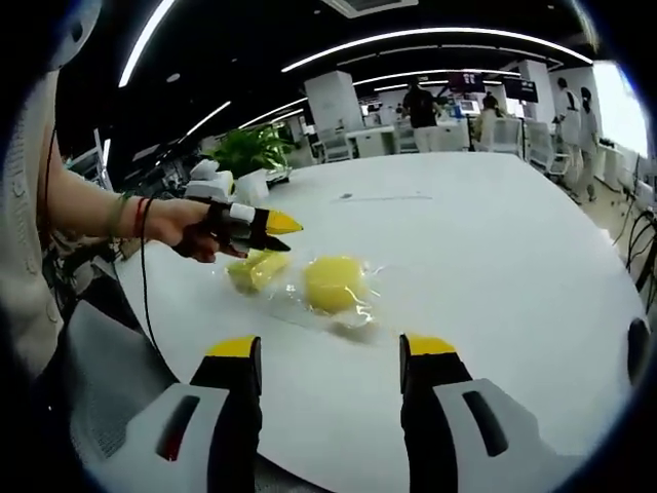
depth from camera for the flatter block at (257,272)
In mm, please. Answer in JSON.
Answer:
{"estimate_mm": 351}
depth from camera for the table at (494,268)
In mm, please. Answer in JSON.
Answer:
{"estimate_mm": 245}
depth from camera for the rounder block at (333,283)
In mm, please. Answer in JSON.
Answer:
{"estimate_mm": 265}
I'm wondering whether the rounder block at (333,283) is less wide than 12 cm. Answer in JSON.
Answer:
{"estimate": true}
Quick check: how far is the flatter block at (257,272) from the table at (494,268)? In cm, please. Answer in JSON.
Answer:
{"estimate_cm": 37.5}
